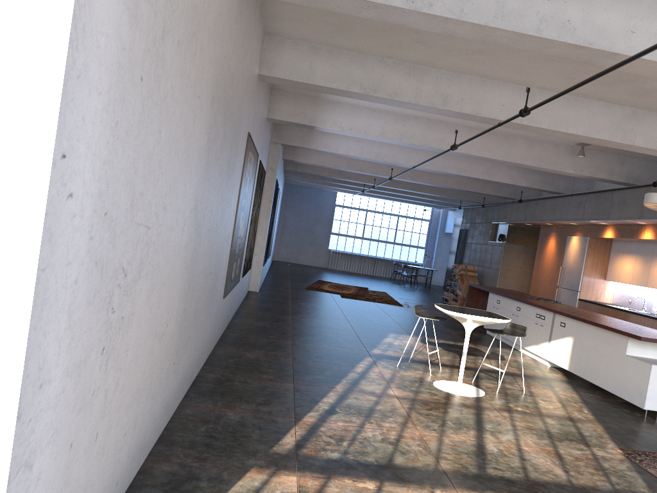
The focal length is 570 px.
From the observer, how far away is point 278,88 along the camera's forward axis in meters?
9.97

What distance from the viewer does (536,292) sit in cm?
1486

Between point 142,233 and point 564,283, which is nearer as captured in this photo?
point 142,233

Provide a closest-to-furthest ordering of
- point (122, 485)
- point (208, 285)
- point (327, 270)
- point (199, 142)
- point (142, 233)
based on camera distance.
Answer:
point (142, 233) < point (122, 485) < point (199, 142) < point (208, 285) < point (327, 270)

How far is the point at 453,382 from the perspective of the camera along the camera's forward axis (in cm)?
710

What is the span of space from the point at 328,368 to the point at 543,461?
2.84 metres

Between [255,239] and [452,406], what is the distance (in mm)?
7724

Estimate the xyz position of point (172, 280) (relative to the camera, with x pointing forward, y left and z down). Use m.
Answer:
(3.59, 1.14, 0.14)

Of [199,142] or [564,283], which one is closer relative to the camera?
[199,142]

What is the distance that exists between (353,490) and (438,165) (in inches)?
420

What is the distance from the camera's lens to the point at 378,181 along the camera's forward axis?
62.6ft

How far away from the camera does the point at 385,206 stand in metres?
26.7

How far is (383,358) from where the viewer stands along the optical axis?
26.0 feet

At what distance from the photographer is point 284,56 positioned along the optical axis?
7.25 meters

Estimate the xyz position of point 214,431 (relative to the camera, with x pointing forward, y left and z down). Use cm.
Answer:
(426, 103, 130)

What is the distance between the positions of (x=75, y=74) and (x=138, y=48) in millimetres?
607

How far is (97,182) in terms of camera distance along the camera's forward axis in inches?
77.0

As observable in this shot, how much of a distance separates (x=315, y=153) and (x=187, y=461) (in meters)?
13.0

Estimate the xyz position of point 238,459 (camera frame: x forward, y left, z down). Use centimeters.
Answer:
(383, 77, 135)

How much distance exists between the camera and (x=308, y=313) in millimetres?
11088

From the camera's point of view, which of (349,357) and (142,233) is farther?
(349,357)

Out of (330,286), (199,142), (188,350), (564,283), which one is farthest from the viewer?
(330,286)

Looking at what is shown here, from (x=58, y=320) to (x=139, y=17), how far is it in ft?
3.79
